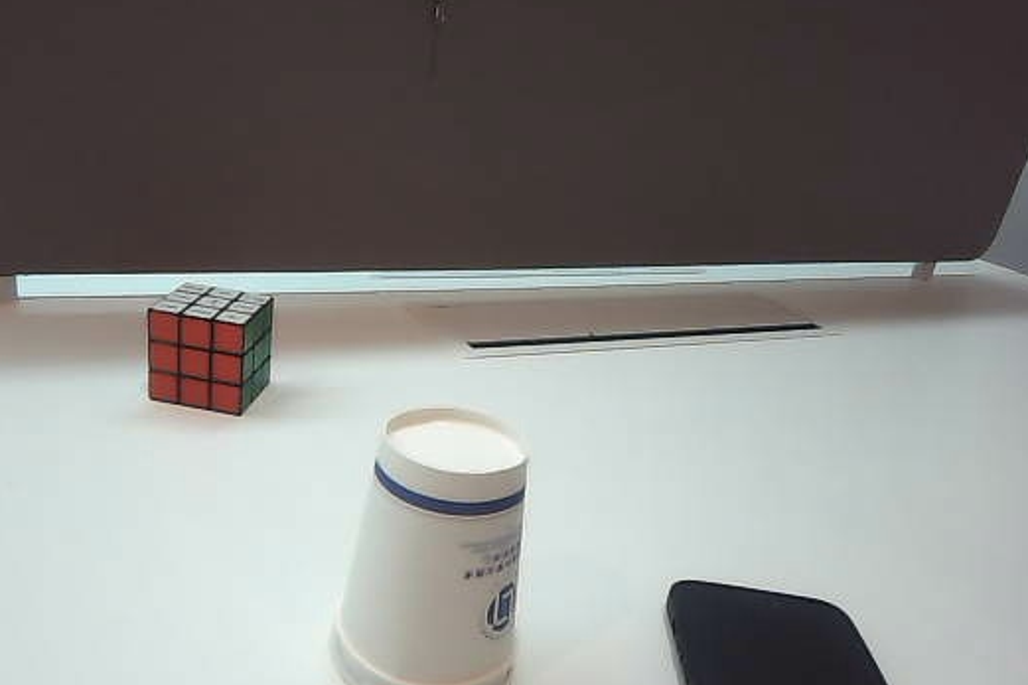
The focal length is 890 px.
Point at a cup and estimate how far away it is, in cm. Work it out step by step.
Pixel: (427, 620)
Opposite edges: (353, 555), (517, 567)
Size in the image = √((517 − 353)² + (567 − 555)²) = 164 px
Physical size ≈ 5.9 cm
Depth = focal length × physical size / size in the image = 890 × 5.9 / 164 = 32.0 cm
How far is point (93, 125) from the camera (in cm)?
60.8
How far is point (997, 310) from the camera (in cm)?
94.5
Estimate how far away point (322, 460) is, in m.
0.487
